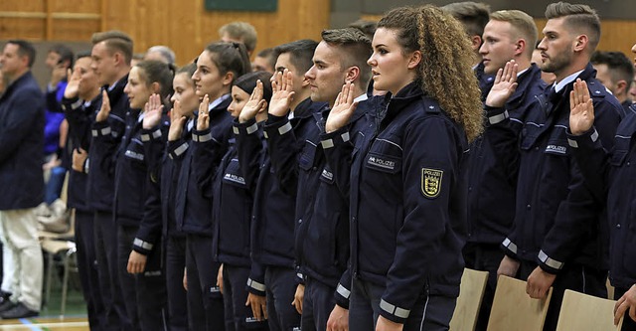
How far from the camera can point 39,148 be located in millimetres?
13449

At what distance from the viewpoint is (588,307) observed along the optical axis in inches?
242

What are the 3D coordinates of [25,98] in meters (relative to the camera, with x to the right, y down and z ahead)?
(-2.17, -0.49, 13.38)

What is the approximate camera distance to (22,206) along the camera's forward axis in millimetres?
13132

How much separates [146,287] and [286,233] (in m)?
2.50

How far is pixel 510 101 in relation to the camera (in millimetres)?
7672

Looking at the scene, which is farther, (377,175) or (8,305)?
(8,305)

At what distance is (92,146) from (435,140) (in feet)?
18.9

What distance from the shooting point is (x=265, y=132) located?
23.9 ft

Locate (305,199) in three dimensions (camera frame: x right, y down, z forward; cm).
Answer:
(-5, 13, 690)

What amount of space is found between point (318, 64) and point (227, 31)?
5684mm

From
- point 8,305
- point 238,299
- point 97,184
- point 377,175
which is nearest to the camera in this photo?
point 377,175

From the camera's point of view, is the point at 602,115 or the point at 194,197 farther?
the point at 194,197

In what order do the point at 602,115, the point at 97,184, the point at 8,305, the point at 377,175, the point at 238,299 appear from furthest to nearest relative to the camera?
the point at 8,305 → the point at 97,184 → the point at 238,299 → the point at 602,115 → the point at 377,175

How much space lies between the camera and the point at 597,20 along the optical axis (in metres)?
7.21

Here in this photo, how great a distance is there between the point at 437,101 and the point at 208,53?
356 cm

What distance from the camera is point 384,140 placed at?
5.61 m

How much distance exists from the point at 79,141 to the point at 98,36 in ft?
2.26

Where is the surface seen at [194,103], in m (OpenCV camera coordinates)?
(-0.65, -0.32, 9.51)

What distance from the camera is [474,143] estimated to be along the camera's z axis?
769 cm

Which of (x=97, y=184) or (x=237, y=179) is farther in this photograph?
(x=97, y=184)

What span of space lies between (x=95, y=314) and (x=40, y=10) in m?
8.34

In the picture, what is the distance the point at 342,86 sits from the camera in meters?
6.89
